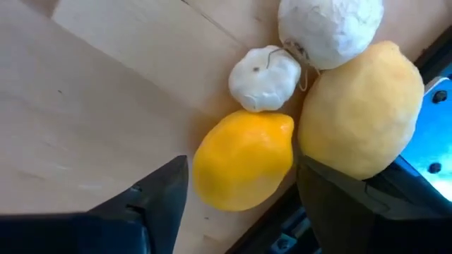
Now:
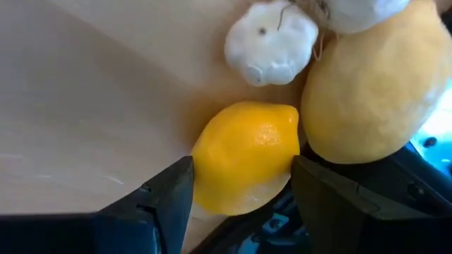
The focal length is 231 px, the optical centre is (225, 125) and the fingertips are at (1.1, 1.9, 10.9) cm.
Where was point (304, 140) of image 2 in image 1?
[299, 154]
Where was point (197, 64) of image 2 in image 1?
[207, 96]
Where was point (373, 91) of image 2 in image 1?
[350, 114]
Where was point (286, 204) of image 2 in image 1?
[295, 224]
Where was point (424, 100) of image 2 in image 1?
[396, 122]
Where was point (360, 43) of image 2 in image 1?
[337, 77]
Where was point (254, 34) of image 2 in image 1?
[250, 72]
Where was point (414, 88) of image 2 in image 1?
[385, 112]
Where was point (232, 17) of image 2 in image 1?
[235, 59]
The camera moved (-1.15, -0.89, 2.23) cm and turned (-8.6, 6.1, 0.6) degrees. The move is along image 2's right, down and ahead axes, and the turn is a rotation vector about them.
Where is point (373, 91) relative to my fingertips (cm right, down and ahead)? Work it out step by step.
Same point in image 1: (350, 114)
Lens distortion: small
With the camera's turn undone = (350, 114) rotated by (8.6, -6.1, -0.6) degrees = (321, 79)
Parallax in x = 321 - 373 = -52 px
Pixels from centre = 321 - 225 = 96 px
Depth = (focal length * move right - pixels from centre * move ahead) / parallax = (231 * (-1.15) - 96 * 2.23) / (-52) = (-265.65 - 214.08) / (-52) = -479.73 / (-52) = 9.2 cm
Right of the camera = (x - centre x) * depth / focal length = (373 - 225) * 9.2 / 231 = 5.9 cm
Down from the camera = (y - centre y) * depth / focal length = (91 - 125) * 9.2 / 231 = -1.4 cm
From the fingertips = (right, down, depth) - fingertips = (5.9, -1.4, 9.2) - (1.1, 1.9, 10.9) = (4.8, -3.3, -1.7) cm
If I closed now, would that point be between the fingertips? no
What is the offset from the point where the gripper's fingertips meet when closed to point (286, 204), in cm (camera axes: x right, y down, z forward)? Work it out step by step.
Same point in image 1: (295, 224)
Lens distortion: small
With the camera's turn undone = (295, 224) rotated by (8.6, -6.1, -0.6) degrees = (267, 183)
Parallax in y = 183 - 204 = -21 px
Pixels from centre = 183 - 125 = 58 px
Depth = (focal length * move down - pixels from centre * move ahead) / parallax = (231 * (-0.89) - 58 * 2.23) / (-21) = (-205.59 - 129.34) / (-21) = -334.93 / (-21) = 15.9 cm
Right of the camera = (x - centre x) * depth / focal length = (286 - 225) * 15.9 / 231 = 4.2 cm
Down from the camera = (y - centre y) * depth / focal length = (204 - 125) * 15.9 / 231 = 5.4 cm
From the fingertips = (right, down, depth) - fingertips = (4.2, 5.4, 15.9) - (1.1, 1.9, 10.9) = (3.1, 3.5, 5.0) cm
If I closed now, would that point be between the fingertips? no
